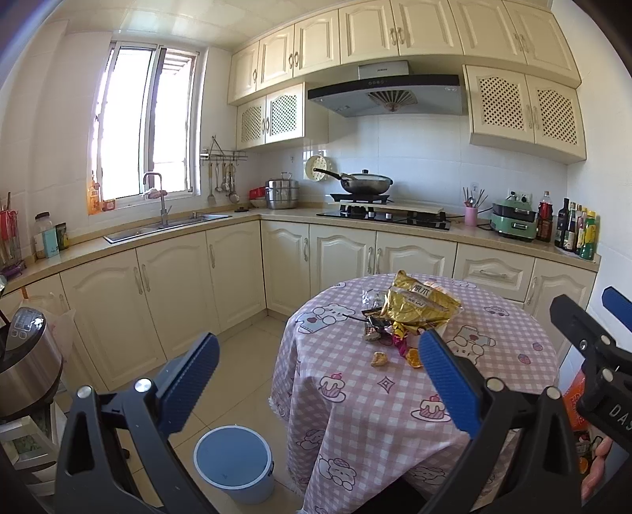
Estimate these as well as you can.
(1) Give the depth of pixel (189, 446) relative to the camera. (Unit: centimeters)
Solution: Somewhere near 71.7 centimeters.
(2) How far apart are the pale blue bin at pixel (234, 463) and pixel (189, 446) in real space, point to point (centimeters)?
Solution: 27.8 centimeters
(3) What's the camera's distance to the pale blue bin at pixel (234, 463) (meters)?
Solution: Somewhere near 0.619 meters.
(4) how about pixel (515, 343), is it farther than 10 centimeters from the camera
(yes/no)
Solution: yes
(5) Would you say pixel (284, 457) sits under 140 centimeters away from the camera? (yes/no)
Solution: yes
